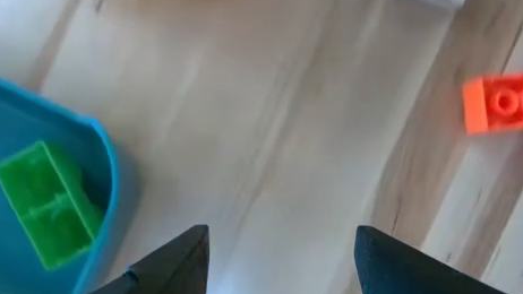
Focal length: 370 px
The maximum extent of the green block at (37, 175) is roughly 6.4 cm.
The distance between the lens and the green block at (37, 175) is 20.3 cm.
